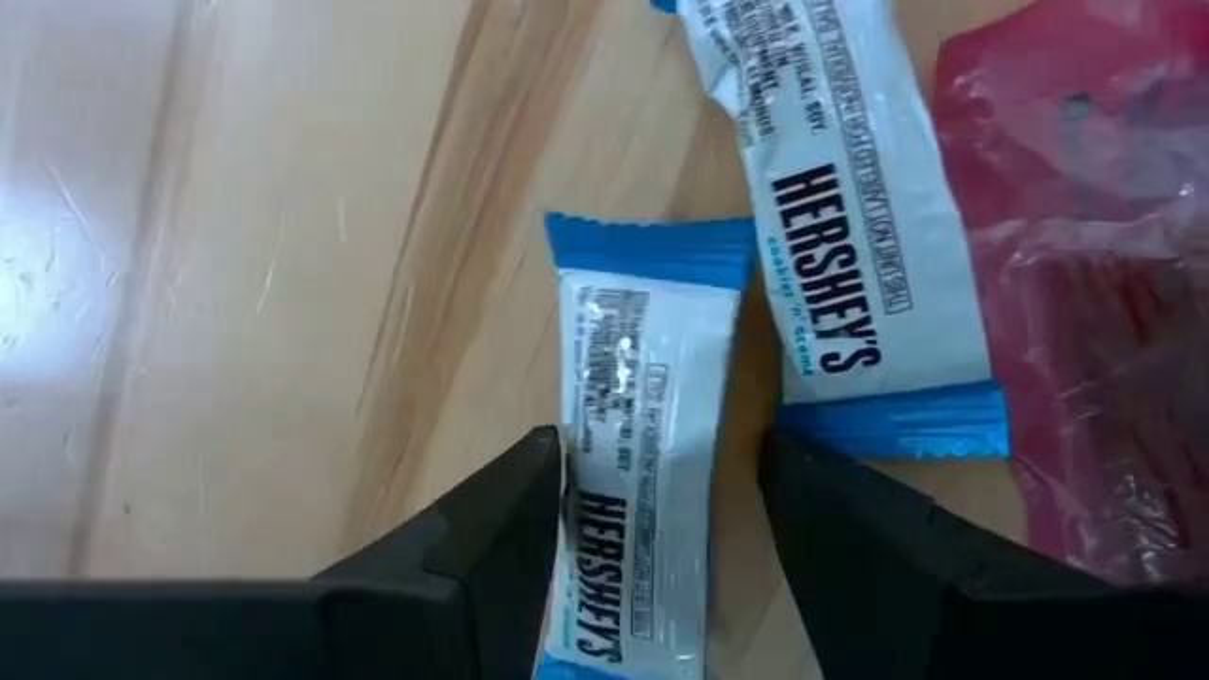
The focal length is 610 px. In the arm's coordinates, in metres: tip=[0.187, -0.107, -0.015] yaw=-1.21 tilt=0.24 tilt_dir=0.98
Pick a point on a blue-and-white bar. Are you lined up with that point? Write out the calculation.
Blue-and-white bar: pixel (633, 378)
Spot straight below the gripper: (666, 452)
Offset right in the picture ≈ -0.004 m
Offset up in the picture ≈ 0.018 m
Picture right, in the arm's axes = (cos(yaw), sin(yaw)) = (cos(-1.21), sin(-1.21)) = (0.353, -0.936)
Picture up, in the arm's axes = (-sin(yaw), cos(yaw)) = (0.936, 0.353)
Move = offset right × picture right + offset up × picture up = -0.004 × (0.353, -0.936) + 0.018 × (0.936, 0.353) = (0.015, 0.010) m
New position = tip + move = (0.187, -0.107) + (0.015, 0.010) = (0.202, -0.097) m
Distance to move = √(0.015² + 0.010²) = 0.018 m
Lined up (within 0.02 m)? 0.018 < 0.02, so yes
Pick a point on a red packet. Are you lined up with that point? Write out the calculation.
Red packet: pixel (1106, 284)
Spot straight below the gripper: (666, 452)
Offset right in the picture ≈ 0.063 m
Offset up in the picture ≈ 0.031 m
Picture right, in the arm's axes = (cos(yaw), sin(yaw)) = (cos(-1.21), sin(-1.21)) = (0.353, -0.936)
Picture up, in the arm's axes = (-sin(yaw), cos(yaw)) = (0.936, 0.353)
Move = offset right × picture right + offset up × picture up = 0.063 × (0.353, -0.936) + 0.031 × (0.936, 0.353) = (0.051, -0.048) m
New position = tip + move = (0.187, -0.107) + (0.051, -0.048) = (0.238, -0.155) m
Distance to move = √(0.051² + (-0.048)²) = 0.070 m
Lined up (within 0.02 m)? 0.070 ≥ 0.02, so no
